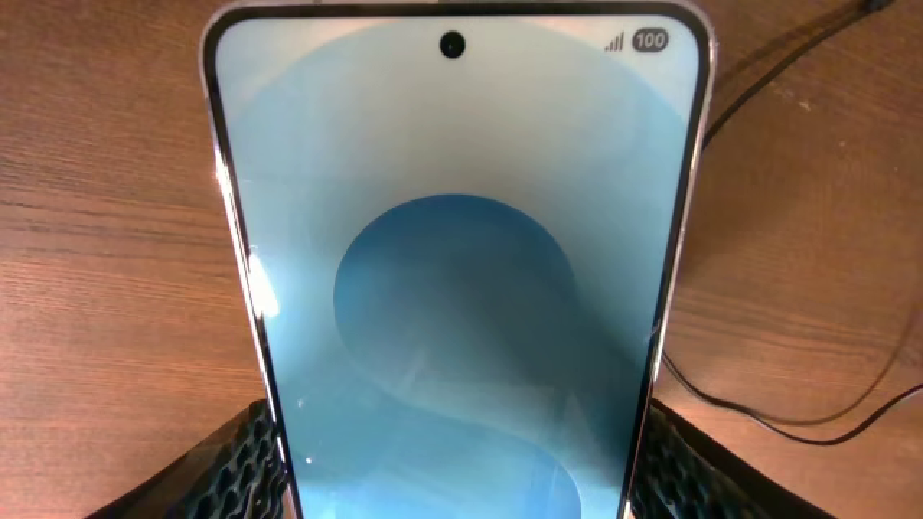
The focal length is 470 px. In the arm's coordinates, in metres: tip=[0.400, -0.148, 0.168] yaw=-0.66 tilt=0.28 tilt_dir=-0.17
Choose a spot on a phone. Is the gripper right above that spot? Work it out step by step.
Phone: at (456, 139)
Going straight down, the gripper lands at: (457, 425)
Gap right in the picture ≈ -0.002 m
Gap up in the picture ≈ 0.058 m
Picture right, in the arm's axes = (cos(yaw), sin(yaw)) = (cos(-0.66), sin(-0.66)) = (0.790, -0.613)
Picture up, in the arm's axes = (-sin(yaw), cos(yaw)) = (0.613, 0.790)
Move = gap right × picture right + gap up × picture up = -0.002 × (0.790, -0.613) + 0.058 × (0.613, 0.790) = (0.034, 0.047) m
Target = tip + move = (0.400, -0.148) + (0.034, 0.047) = (0.434, -0.101) m
Distance to move = √(0.034² + 0.047²) = 0.058 m
Lined up (within 0.02 m)? 0.058 ≥ 0.02, so no
